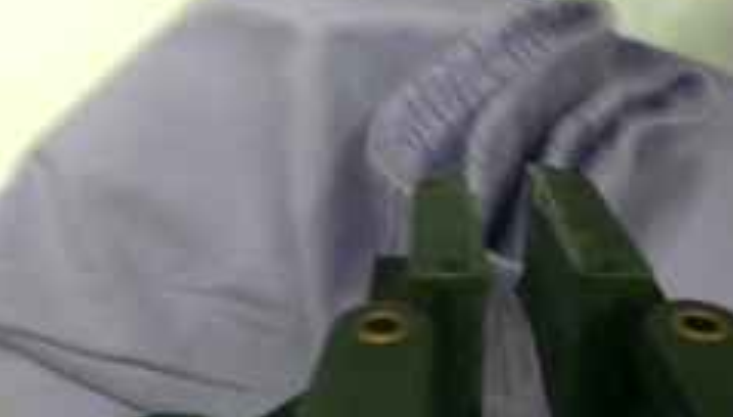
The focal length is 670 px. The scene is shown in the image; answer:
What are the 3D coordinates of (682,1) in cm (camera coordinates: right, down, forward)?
(13.9, -9.1, 27.5)

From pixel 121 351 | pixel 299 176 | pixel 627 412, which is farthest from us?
pixel 299 176

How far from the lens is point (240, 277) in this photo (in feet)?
0.575

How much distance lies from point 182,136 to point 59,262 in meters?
0.047

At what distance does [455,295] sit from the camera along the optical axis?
3.04 inches

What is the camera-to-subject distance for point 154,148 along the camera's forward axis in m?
0.201

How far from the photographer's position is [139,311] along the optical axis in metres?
0.172

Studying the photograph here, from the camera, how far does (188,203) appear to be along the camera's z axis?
0.612 feet

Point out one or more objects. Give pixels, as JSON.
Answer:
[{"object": "band", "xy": [498, 84]}]

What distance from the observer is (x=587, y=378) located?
75 millimetres

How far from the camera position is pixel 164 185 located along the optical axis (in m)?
0.191

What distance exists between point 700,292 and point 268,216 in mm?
129

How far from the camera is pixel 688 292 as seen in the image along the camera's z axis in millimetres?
191

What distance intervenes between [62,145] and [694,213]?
0.640 ft

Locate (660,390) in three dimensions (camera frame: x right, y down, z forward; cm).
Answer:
(2.8, 1.7, 6.1)

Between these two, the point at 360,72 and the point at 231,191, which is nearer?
the point at 231,191

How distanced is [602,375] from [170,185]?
143mm

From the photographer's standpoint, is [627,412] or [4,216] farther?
[4,216]
